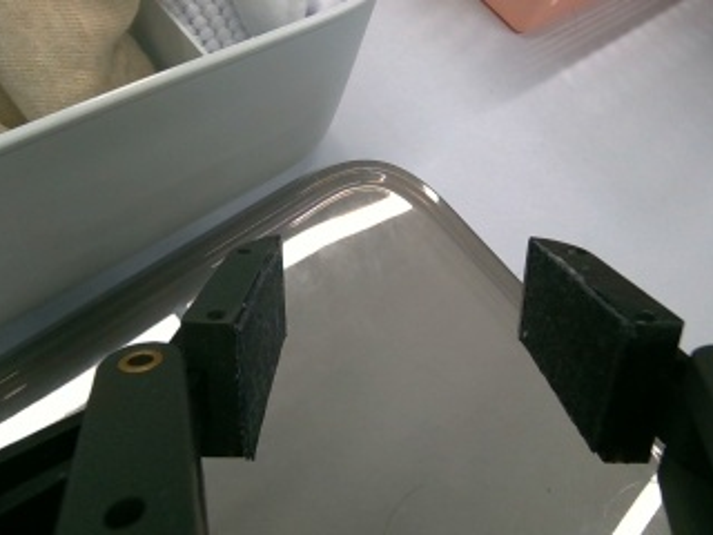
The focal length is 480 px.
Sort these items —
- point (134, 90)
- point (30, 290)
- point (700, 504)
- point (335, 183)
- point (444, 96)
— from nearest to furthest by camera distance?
point (700, 504), point (134, 90), point (30, 290), point (335, 183), point (444, 96)

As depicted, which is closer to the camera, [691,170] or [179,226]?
[179,226]

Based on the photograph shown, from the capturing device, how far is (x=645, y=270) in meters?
0.209

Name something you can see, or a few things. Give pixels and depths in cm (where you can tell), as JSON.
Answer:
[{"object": "white cloth", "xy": [252, 10]}, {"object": "white divided box", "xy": [108, 177], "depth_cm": 11.1}, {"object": "folded tan cloth", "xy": [27, 52], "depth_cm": 11.2}, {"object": "metal tray", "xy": [408, 444], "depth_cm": 15.3}]

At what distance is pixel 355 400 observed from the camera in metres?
0.155

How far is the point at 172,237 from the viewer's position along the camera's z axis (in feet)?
0.537

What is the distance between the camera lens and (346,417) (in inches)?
5.97

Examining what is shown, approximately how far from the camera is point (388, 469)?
148mm

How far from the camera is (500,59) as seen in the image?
24.6 centimetres

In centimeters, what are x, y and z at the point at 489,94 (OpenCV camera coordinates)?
(6.4, -8.3, 23.2)

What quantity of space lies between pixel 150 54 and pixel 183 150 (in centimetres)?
5.2

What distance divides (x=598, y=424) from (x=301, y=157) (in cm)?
14.3

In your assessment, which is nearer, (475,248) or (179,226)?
(179,226)

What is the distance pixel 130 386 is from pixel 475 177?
17.6 centimetres

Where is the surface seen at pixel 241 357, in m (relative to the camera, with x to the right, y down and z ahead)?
(-0.017, 0.013, 0.072)

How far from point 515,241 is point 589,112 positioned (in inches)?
3.86

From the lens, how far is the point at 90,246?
5.25 inches

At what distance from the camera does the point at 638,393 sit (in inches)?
2.80
